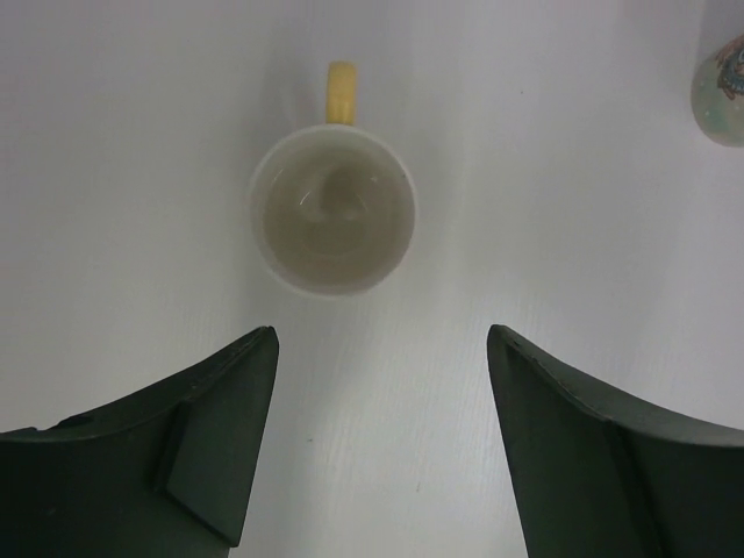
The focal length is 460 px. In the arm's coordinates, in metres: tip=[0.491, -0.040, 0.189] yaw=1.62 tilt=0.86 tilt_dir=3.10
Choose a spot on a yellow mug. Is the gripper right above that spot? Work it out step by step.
Yellow mug: at (333, 209)
Where the gripper would land: (356, 304)
Error right in the picture ≈ -0.017 m
Error up in the picture ≈ 0.064 m
Picture right, in the arm's axes = (cos(yaw), sin(yaw)) = (cos(1.62), sin(1.62)) = (-0.049, 0.999)
Picture up, in the arm's axes = (-sin(yaw), cos(yaw)) = (-0.999, -0.049)
Move = error right * picture right + error up * picture up = -0.017 * (-0.049, 0.999) + 0.064 * (-0.999, -0.049) = (-0.063, -0.020) m
New position = tip + move = (0.491, -0.040) + (-0.063, -0.020) = (0.428, -0.060) m
Length of the move = sqrt((-0.063)^2 + (-0.020)^2) = 0.066 m
Lined up (within 0.02 m)? 0.066 >= 0.02, so no
